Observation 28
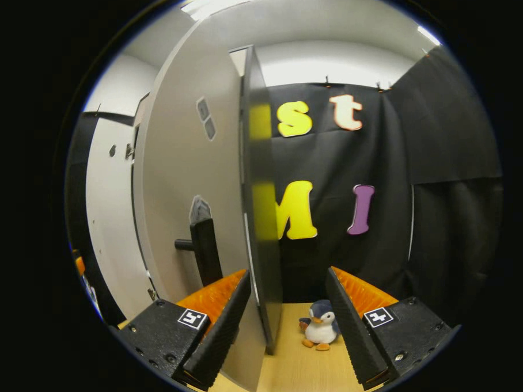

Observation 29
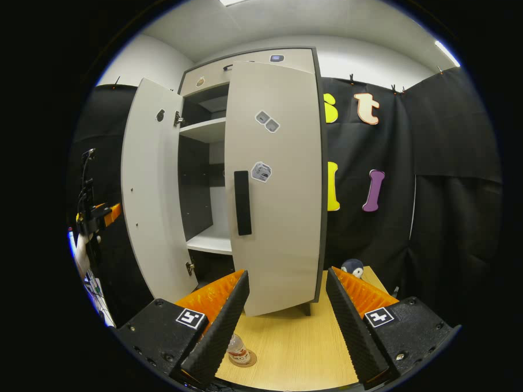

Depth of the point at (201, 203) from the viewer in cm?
79.8
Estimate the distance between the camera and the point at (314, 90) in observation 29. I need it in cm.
39.0
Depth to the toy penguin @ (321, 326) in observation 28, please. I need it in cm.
38.2
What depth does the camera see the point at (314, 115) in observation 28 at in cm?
80.2
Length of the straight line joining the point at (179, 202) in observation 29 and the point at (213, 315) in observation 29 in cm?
63.5
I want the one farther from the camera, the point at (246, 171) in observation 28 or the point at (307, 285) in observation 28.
point at (307, 285) in observation 28
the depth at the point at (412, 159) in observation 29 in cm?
78.8
